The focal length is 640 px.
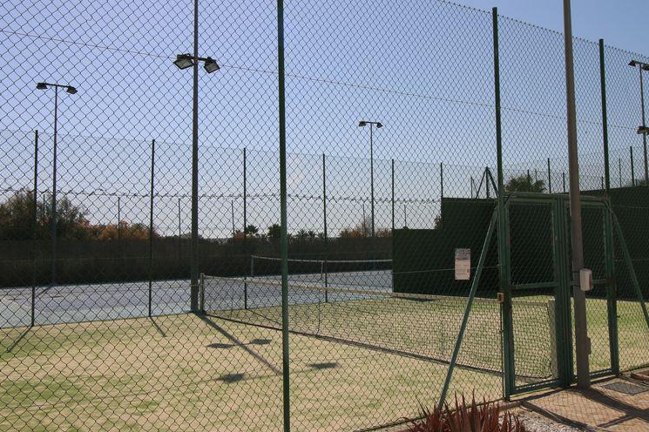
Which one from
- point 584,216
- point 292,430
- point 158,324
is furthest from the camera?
point 584,216

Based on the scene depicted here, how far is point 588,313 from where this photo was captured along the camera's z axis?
1490cm

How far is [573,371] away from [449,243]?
1197 cm

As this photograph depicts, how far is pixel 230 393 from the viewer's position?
7.63 meters

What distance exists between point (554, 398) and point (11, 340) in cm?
1032

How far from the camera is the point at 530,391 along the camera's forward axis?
672 centimetres

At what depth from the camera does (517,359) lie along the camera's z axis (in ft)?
29.5

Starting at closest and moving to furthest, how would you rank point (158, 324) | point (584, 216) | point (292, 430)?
1. point (292, 430)
2. point (158, 324)
3. point (584, 216)

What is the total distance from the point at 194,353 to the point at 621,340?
23.5 ft

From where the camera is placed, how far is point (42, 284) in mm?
16317

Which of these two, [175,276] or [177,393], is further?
[175,276]

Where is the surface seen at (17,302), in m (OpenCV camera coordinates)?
(-8.23, 2.32, 17.58)

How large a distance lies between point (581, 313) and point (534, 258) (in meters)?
14.4

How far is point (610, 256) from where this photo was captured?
7621mm

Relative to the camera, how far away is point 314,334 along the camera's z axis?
39.9ft

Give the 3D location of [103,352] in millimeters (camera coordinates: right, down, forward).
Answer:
(-3713, 2288, 10971)

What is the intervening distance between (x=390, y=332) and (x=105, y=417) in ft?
21.7

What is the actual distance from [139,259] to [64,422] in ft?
31.0

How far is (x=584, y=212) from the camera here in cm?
1841

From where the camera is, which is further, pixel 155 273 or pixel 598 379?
pixel 155 273

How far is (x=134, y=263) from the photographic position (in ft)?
49.6

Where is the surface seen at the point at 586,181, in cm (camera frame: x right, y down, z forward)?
(600, -79, 1443)

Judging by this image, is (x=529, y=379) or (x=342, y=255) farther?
(x=342, y=255)
